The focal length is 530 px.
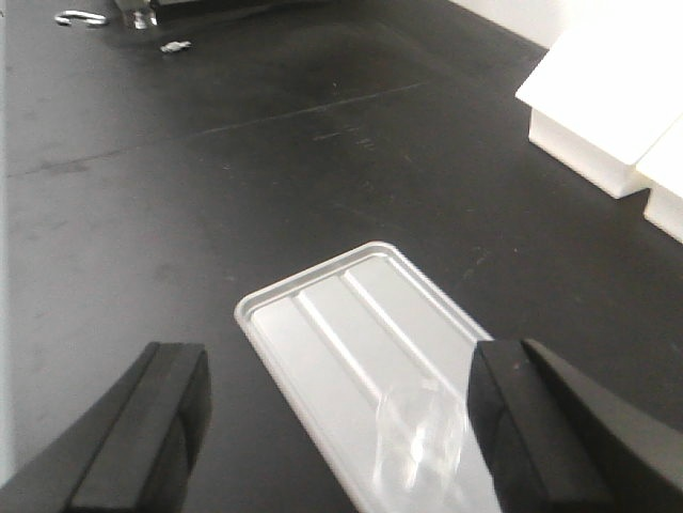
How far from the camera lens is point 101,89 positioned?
731 mm

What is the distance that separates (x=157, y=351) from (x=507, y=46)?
84.1 cm

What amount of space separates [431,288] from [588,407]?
0.337 metres

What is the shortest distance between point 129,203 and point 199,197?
0.067 meters

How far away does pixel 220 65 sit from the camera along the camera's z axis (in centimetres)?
79.3

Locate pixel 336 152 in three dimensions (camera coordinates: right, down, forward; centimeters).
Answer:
(-0.4, -10.0, 59.8)

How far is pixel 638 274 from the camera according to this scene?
0.442 m

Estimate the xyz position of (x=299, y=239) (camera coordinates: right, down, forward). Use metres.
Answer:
(-0.037, -0.001, 0.482)

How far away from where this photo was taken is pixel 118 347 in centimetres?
39.3

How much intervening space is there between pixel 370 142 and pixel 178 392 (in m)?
0.541

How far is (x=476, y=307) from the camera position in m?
0.415

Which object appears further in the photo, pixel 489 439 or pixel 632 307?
pixel 632 307

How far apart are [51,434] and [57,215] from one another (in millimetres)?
248

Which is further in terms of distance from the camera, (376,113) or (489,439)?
(376,113)

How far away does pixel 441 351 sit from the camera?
381mm

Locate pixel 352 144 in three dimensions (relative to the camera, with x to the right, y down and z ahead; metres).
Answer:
(0.014, -0.110, 0.609)

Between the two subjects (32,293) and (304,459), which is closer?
(304,459)

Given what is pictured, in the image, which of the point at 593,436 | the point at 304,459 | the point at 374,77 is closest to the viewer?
the point at 593,436

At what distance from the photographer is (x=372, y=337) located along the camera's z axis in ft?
1.286

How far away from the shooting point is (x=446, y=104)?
2.249 feet

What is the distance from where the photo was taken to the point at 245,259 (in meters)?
0.463

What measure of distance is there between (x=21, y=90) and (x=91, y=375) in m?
0.534

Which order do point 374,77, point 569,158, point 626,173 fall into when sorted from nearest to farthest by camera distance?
point 626,173 → point 569,158 → point 374,77
